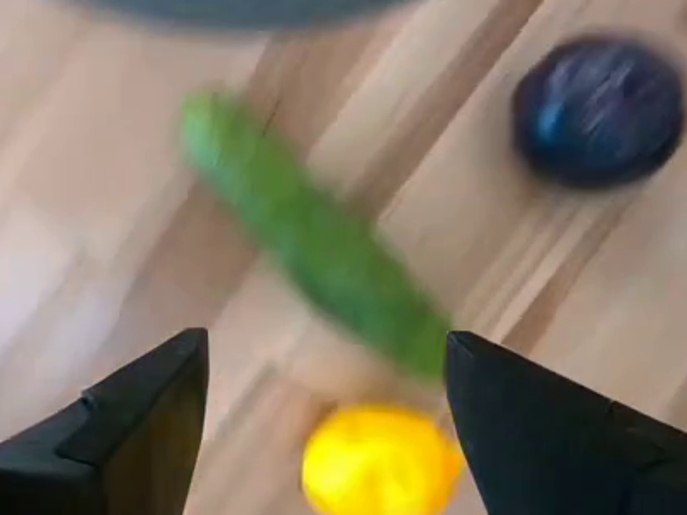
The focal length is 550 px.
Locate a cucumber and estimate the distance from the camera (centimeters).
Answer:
(317,256), 22.7 centimeters

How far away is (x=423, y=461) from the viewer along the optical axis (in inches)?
9.24

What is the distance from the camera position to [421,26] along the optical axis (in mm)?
255

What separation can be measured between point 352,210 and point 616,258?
13.6cm

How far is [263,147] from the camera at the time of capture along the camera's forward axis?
0.757ft

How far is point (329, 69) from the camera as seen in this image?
9.80 inches

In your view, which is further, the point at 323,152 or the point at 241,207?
the point at 323,152

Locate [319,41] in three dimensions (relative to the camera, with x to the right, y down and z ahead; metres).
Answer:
(-0.011, -0.096, 0.246)

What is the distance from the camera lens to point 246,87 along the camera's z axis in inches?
9.55

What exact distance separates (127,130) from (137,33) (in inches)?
1.64

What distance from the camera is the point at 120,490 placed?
0.194ft

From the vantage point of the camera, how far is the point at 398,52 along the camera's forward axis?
0.834ft

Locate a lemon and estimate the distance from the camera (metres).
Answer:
[377,464], 0.231 metres

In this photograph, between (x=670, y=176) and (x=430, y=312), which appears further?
(x=670, y=176)

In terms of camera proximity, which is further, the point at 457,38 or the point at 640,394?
the point at 640,394

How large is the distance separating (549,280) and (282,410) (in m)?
0.146

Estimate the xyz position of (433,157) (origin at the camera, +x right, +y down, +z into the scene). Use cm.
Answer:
(4.1, -4.6, 26.4)

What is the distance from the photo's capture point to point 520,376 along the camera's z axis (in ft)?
0.285
